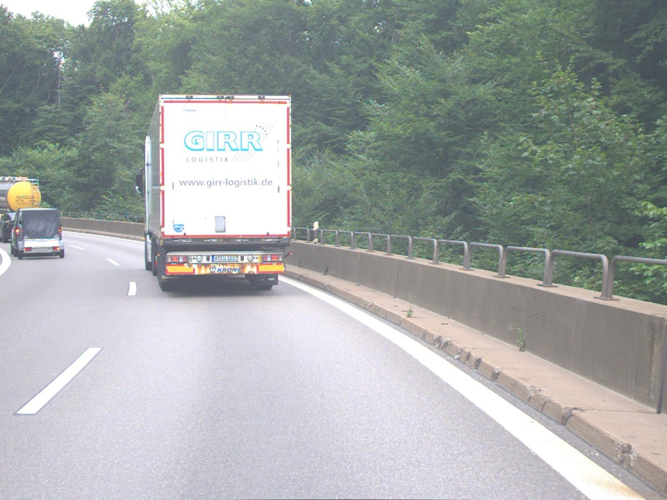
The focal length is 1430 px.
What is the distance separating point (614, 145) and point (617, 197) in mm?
1691

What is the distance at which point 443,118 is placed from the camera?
59.6 meters

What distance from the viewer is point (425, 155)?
62.6 meters

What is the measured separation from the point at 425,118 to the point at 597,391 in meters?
47.1

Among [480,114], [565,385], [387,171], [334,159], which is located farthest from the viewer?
[334,159]

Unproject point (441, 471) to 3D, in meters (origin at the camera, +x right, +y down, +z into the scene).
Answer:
(0.66, 1.34, 8.71)

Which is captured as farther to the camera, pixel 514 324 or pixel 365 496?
pixel 514 324

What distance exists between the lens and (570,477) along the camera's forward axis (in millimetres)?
8450

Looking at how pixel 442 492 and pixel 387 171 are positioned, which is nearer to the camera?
pixel 442 492

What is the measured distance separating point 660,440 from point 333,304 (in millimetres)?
15776

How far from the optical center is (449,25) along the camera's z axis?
68013 mm

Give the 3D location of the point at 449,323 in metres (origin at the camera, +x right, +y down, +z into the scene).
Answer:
(1.54, 0.98, 18.96)

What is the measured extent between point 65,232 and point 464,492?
151 feet

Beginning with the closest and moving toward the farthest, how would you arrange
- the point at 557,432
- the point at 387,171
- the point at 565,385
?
the point at 557,432, the point at 565,385, the point at 387,171

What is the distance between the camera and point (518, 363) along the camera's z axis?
13.8 metres

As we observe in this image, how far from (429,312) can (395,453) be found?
1210cm

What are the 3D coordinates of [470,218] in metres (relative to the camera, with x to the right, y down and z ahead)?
(6.43, -1.47, 67.15)

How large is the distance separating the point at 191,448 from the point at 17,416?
7.16 feet

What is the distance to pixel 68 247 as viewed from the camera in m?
52.5

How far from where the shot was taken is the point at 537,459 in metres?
9.28

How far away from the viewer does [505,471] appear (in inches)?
341

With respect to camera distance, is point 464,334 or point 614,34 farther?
point 614,34

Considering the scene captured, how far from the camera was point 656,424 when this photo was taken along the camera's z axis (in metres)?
9.79
